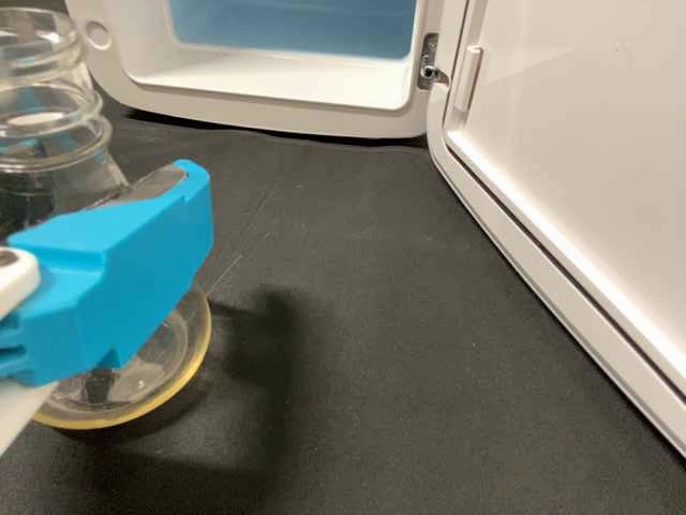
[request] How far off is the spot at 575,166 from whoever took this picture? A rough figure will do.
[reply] Depth: 8 inches.
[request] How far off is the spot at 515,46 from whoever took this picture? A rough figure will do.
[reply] Depth: 10 inches.
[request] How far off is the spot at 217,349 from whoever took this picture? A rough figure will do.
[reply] Depth: 8 inches.
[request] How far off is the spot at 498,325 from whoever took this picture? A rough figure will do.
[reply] Depth: 9 inches.
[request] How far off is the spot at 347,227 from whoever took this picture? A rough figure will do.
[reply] Depth: 11 inches.
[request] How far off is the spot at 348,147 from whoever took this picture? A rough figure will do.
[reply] Depth: 15 inches.
